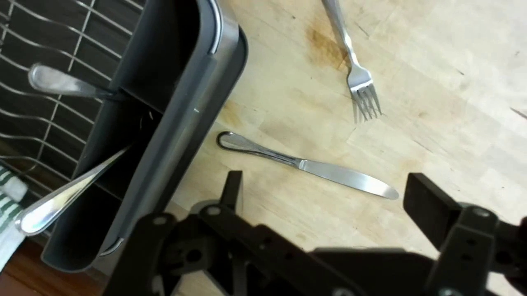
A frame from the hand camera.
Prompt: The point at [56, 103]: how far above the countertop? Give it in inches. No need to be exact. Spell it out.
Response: Two inches

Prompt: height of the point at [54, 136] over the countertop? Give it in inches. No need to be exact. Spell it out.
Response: Two inches

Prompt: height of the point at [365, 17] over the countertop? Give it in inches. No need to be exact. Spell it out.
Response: Zero inches

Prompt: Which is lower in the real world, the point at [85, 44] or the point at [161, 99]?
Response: The point at [85, 44]

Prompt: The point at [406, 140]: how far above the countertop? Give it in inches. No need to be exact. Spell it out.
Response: Zero inches

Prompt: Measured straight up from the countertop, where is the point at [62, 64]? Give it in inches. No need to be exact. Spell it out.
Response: Two inches

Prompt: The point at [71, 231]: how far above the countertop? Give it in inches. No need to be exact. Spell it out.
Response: Six inches

